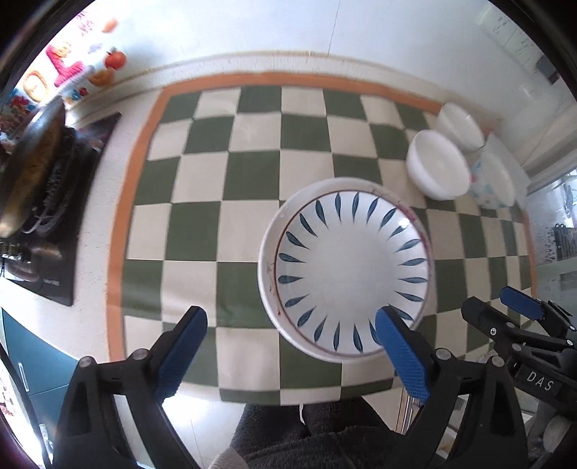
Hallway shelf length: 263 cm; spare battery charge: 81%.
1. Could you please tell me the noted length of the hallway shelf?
The hallway shelf is noted as 263 cm long.
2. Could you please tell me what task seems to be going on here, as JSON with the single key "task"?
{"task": "handling tableware on a table"}
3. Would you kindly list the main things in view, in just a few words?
Patterned plate, white cups, checkered mat, stove, robot arms
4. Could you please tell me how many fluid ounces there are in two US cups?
There are 16 US fluid ounces in two US cups.
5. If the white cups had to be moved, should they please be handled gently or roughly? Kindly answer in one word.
Gently
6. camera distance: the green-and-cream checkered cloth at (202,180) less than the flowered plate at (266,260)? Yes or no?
No.
